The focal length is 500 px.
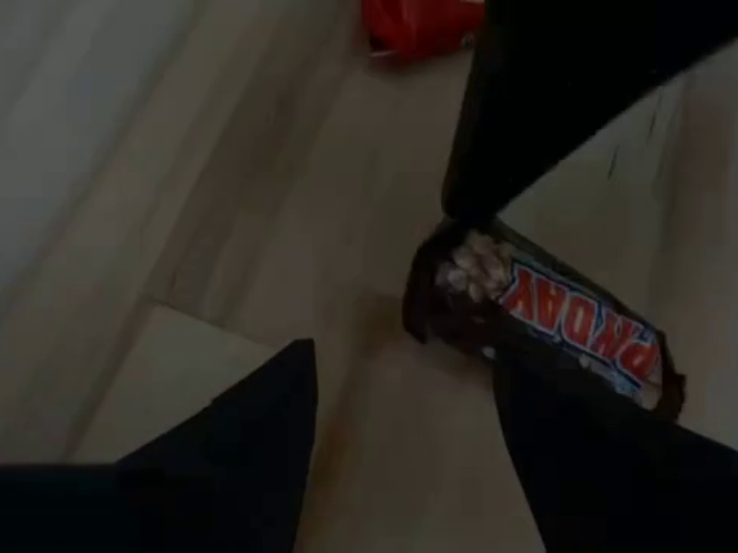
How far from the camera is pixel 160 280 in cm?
13.2

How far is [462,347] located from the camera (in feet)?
0.405

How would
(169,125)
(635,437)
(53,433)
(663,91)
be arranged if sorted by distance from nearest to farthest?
1. (635,437)
2. (53,433)
3. (169,125)
4. (663,91)

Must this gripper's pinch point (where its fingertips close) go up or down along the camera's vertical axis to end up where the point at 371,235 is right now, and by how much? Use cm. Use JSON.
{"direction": "up", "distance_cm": 3.2}

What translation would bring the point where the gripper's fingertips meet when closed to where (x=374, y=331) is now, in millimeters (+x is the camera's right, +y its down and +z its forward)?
(-8, -5, 30)

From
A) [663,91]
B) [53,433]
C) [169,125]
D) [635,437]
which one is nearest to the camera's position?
[635,437]

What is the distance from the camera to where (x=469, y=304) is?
11.6cm

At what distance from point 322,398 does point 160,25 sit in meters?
0.121

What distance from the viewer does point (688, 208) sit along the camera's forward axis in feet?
0.549

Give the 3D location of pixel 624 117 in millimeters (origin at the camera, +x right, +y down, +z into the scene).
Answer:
(88, -55, 171)

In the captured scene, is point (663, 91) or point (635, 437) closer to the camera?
point (635, 437)

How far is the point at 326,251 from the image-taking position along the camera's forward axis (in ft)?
0.466

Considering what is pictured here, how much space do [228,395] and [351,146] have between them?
9.5 centimetres

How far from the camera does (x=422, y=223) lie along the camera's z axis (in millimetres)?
149

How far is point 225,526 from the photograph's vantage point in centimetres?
5.6

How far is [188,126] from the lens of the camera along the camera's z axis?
0.470 ft

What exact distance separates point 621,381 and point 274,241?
3.93 inches

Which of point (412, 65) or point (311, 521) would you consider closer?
point (311, 521)

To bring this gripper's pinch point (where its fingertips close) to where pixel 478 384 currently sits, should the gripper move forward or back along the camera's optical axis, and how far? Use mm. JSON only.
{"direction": "forward", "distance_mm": 31}

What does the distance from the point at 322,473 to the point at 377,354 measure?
0.113ft

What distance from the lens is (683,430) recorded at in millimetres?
68

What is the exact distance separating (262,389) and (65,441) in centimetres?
7.2

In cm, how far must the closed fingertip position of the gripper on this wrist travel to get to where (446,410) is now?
3.5

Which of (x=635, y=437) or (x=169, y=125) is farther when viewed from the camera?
(x=169, y=125)

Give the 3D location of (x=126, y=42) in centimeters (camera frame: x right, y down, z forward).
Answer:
(-7.2, -6.9, 14.6)

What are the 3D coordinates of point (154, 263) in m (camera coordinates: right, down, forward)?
(-0.058, -0.004, 0.133)

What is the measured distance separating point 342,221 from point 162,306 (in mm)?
54
